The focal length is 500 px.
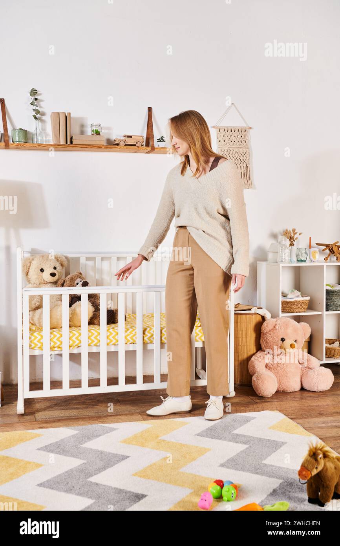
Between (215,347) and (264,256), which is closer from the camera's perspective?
(215,347)

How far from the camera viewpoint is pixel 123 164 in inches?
113

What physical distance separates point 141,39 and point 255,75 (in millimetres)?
733

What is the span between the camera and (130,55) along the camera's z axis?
2.85 meters

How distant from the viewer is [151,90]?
2.90 metres

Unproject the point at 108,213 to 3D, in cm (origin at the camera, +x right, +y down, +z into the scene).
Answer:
(-35, -34, 288)

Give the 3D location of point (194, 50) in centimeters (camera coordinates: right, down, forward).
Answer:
(14, -131, 297)

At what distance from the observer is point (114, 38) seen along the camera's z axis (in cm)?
282

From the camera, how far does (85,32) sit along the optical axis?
2773 millimetres

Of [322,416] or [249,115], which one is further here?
[249,115]

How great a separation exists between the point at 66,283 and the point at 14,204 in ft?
1.82

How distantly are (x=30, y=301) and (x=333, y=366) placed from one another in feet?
6.14

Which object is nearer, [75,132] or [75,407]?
[75,407]

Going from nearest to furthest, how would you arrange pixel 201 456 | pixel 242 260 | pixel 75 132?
pixel 201 456
pixel 242 260
pixel 75 132

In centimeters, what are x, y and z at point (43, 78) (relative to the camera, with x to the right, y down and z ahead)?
(-69, -105, 272)

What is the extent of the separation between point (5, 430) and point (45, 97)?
1.74 metres

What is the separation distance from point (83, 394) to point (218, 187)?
127 centimetres

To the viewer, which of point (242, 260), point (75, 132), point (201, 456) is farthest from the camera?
point (75, 132)

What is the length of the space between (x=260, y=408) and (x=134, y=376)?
34.5 inches

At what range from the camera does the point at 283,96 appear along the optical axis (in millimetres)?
3152

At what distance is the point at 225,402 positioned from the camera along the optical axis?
2.37 metres

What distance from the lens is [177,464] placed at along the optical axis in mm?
1618

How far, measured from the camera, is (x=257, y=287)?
10.3ft
